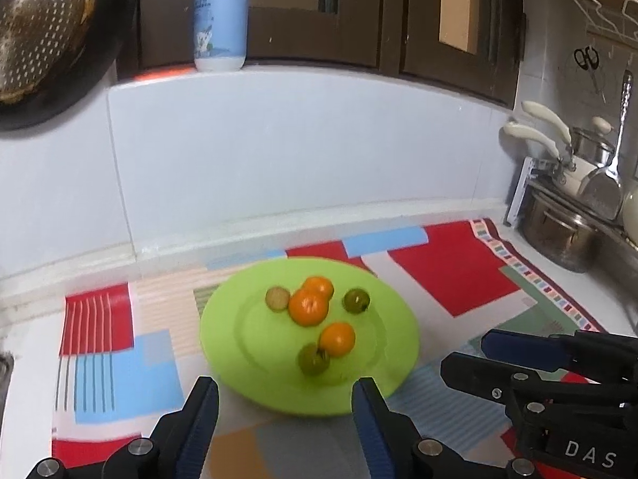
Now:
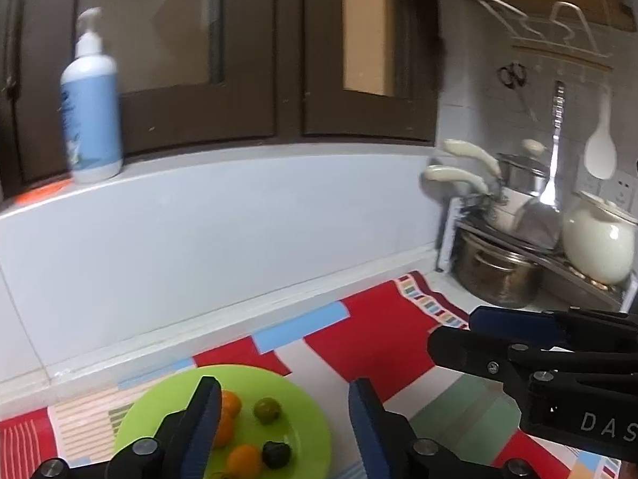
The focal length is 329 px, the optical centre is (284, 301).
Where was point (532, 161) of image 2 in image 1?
[600, 137]
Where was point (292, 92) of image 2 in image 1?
[394, 33]
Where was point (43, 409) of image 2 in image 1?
[123, 284]
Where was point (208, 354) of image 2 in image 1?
[299, 249]
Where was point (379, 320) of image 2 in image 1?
[454, 251]
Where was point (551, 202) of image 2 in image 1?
[614, 175]
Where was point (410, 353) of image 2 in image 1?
[480, 285]
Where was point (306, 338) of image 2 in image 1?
[390, 252]
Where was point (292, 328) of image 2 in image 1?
[378, 241]
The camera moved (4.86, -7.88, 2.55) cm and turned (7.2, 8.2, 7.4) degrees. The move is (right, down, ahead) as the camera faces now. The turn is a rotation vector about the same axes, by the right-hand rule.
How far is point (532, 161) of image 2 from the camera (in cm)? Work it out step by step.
Match in image 1: (600, 137)
Lens distortion: too large to triangulate
Estimated depth ≈ 43.5 cm
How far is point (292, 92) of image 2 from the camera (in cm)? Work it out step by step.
Match in image 1: (394, 33)
Lens distortion: too large to triangulate
Estimated depth ≈ 39.2 cm
